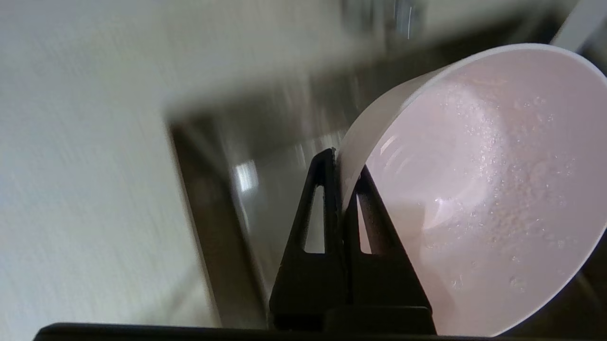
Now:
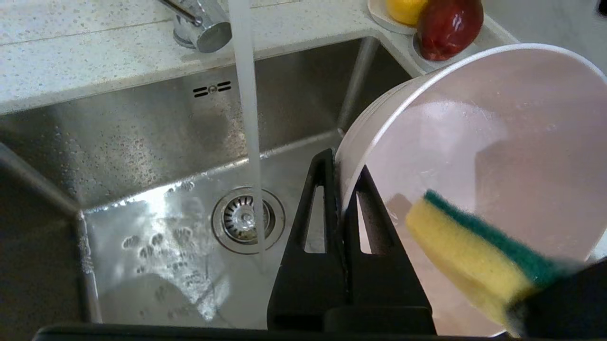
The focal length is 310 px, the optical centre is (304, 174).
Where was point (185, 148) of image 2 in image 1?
[328, 114]
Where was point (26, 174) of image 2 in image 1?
[205, 140]
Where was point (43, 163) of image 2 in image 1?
[218, 130]
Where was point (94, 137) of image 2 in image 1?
[262, 107]
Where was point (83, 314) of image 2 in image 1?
[246, 256]
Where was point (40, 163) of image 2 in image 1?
[216, 130]
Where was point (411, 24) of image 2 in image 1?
out of view
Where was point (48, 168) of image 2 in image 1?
[220, 135]
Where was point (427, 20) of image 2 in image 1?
out of view
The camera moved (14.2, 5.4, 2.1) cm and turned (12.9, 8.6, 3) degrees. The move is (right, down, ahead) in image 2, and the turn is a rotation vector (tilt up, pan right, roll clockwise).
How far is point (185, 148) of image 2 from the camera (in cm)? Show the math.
In image 1: (328, 114)
Lens distortion: small
Without the rotation = (328, 114) rotated by (-12.9, -8.6, -3) degrees = (280, 185)
Shift in x = 280 − 185 = 95 px
Pixels from centre = 280 − 304 = -24 px
Depth = (focal length × move right − pixels from centre × move ahead) ÷ shift = (310 × 14.2 − (-24) × 2.1) ÷ 95 = (4402 − (-50.4)) ÷ 95 = 4452.4 ÷ 95 = 46.9 cm
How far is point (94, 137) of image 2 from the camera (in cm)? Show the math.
In image 1: (262, 107)
Lens distortion: small
Without the rotation = (262, 107) rotated by (-12.9, -8.6, -3) degrees = (213, 180)
Shift in x = 213 − 94 = 119 px
Pixels from centre = 213 − 304 = -91 px
Depth = (focal length × move right − pixels from centre × move ahead) ÷ shift = (310 × 14.2 − (-91) × 2.1) ÷ 119 = (4402 − (-191.1)) ÷ 119 = 4593.1 ÷ 119 = 38.6 cm
